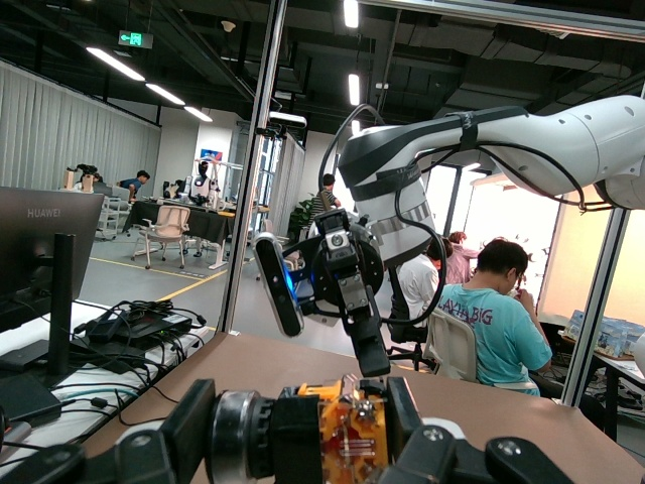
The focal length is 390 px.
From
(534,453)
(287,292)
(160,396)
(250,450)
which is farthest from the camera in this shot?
(160,396)

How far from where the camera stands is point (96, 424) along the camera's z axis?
764 millimetres

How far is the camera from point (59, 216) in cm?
94.9

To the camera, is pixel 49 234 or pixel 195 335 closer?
pixel 49 234

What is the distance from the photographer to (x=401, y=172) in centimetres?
45.6

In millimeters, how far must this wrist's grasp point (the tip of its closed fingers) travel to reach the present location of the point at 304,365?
1128

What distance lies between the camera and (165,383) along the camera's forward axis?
0.966 metres

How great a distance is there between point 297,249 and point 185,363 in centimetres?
84.4

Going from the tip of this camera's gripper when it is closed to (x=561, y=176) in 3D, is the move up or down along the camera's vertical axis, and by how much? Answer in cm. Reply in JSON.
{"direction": "up", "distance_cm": 14.3}

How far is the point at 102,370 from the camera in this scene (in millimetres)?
963

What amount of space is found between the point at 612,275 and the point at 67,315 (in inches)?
57.73

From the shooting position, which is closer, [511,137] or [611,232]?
[511,137]

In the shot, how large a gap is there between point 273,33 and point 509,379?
1527 millimetres

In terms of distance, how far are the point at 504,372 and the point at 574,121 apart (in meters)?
1.312

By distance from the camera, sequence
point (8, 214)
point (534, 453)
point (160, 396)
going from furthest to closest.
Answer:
point (160, 396)
point (8, 214)
point (534, 453)

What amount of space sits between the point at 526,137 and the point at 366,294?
0.885 ft

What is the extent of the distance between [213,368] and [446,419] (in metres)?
0.659

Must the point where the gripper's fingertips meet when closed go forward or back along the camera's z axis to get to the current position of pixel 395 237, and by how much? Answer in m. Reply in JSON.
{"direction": "forward", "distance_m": 0.314}

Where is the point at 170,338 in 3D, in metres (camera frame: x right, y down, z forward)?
(-0.474, 0.281, 1.190)

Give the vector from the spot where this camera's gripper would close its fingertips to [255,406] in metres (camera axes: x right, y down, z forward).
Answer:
(-0.016, -0.002, -0.019)

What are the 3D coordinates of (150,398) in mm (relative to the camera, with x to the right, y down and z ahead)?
(-401, 348, 887)

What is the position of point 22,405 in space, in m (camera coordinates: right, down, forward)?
(-0.574, 0.302, 0.734)

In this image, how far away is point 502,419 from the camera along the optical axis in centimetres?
110.2

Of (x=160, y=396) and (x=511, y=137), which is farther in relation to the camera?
(x=160, y=396)

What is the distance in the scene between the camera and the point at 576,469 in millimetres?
917

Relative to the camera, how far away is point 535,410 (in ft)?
3.954

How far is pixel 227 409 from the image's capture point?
0.140 meters
